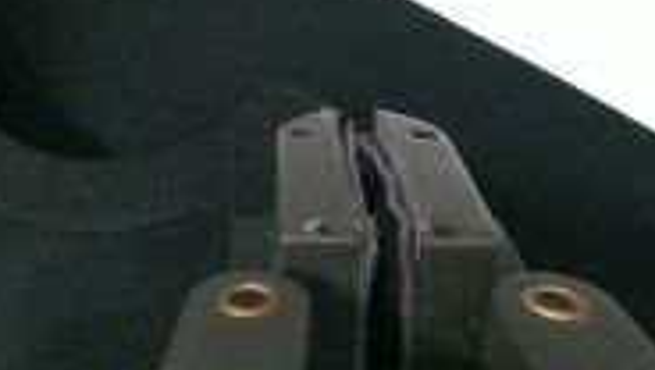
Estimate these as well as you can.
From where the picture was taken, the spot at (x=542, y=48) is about 18.1 cm away.
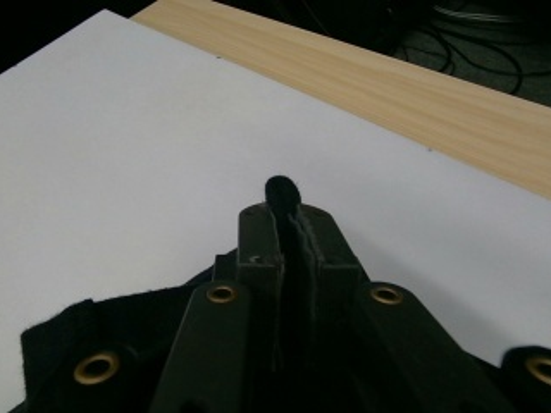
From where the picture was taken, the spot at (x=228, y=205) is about 23.7 cm away.
